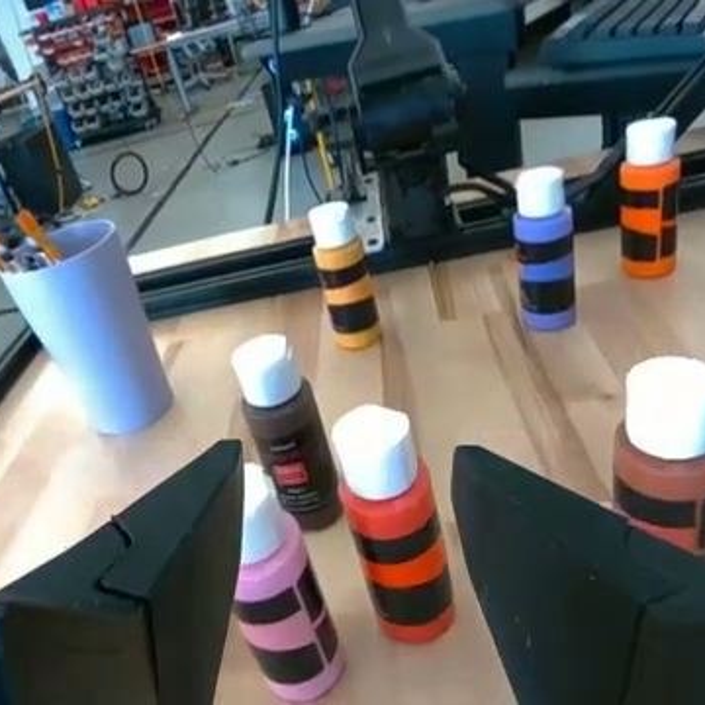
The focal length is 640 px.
**If this image were rotated 180 degrees, which side of the cap seen at x=674, y=384 would the gripper be on, left or right?**
right

**If the camera pans left, does the cap seen at x=674, y=384 leave the frame later or earlier than whatever is at the centre right now?**
earlier

